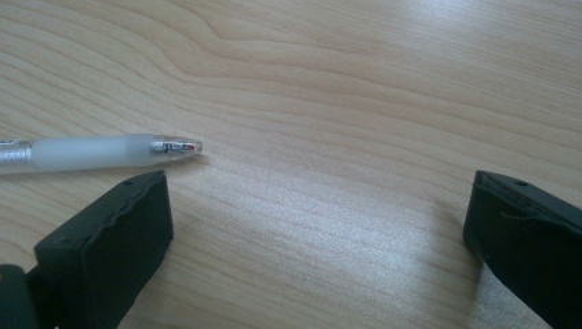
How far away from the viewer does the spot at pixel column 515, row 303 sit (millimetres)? ~88 mm
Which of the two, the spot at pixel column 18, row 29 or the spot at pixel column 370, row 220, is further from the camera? the spot at pixel column 18, row 29
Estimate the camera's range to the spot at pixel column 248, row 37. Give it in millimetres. ~136 mm
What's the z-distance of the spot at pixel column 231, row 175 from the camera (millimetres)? ~106 mm
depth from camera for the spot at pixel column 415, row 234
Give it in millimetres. ~97 mm
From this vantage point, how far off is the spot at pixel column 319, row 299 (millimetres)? ~89 mm
